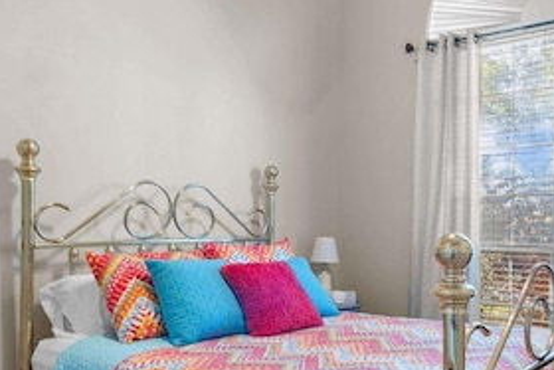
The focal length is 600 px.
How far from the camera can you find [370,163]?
13.4ft

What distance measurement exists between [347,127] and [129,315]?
228 centimetres

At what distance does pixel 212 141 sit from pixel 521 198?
1.81 metres

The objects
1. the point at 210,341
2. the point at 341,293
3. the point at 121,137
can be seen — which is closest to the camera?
the point at 210,341

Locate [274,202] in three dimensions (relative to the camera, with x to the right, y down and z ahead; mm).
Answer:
(0, 118, 3725)

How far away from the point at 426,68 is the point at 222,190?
1.48 metres

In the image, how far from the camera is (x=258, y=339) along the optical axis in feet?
8.04

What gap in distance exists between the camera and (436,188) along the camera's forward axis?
359cm

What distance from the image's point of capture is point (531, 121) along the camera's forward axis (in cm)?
335

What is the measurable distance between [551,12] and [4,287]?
3.09m

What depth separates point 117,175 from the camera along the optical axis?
3099 millimetres

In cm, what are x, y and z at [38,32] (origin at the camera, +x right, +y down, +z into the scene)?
(-100, -64, 289)

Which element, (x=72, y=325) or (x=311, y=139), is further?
(x=311, y=139)

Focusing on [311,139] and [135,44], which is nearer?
[135,44]

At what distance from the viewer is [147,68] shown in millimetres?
3250

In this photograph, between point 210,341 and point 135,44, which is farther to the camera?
point 135,44

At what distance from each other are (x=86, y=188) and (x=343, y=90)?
2014 mm

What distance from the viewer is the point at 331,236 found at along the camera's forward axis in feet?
13.7

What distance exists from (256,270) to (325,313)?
50cm

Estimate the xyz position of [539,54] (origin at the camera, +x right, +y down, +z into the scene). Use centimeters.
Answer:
(152, -76, 337)

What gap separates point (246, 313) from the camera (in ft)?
8.38

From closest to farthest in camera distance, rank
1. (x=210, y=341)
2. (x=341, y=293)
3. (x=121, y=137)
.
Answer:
(x=210, y=341)
(x=121, y=137)
(x=341, y=293)

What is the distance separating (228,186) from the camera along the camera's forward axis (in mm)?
3582
